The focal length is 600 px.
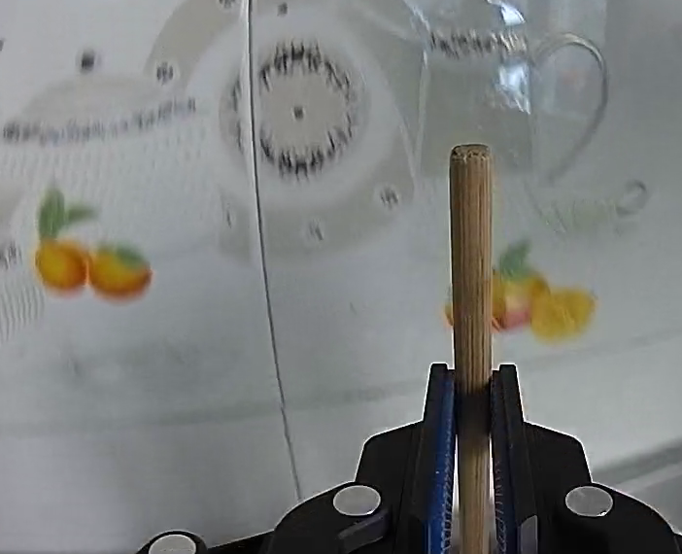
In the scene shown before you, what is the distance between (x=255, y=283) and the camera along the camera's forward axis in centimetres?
31.4

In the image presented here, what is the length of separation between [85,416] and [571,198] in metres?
0.313

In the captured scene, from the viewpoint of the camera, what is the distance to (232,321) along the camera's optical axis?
0.319 metres

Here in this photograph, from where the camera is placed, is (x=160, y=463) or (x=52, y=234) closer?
(x=52, y=234)

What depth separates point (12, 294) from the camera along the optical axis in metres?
0.294

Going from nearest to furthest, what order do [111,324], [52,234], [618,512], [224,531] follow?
[618,512]
[52,234]
[111,324]
[224,531]

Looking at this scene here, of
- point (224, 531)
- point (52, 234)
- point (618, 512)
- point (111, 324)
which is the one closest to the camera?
point (618, 512)

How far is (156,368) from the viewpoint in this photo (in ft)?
1.057

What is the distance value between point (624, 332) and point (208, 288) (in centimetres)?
26.6

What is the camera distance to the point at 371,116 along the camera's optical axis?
29.2 cm

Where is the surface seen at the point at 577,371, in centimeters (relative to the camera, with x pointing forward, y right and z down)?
(37.1, 15.4, 6.5)

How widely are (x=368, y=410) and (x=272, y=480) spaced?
0.255ft

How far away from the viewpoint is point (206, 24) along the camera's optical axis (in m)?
0.264

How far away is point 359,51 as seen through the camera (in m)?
0.279

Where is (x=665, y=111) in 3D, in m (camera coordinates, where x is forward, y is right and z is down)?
(0.314, 0.194, -0.100)

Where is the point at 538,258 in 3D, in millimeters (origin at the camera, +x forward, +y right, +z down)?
(335, 115, -11)

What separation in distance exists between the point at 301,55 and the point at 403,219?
10.0cm

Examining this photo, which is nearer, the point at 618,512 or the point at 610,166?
the point at 618,512

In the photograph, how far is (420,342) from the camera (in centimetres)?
34.2

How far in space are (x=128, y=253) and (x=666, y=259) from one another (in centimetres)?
32.8

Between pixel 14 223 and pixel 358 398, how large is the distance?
0.715ft

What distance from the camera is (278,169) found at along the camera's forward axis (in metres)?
0.294
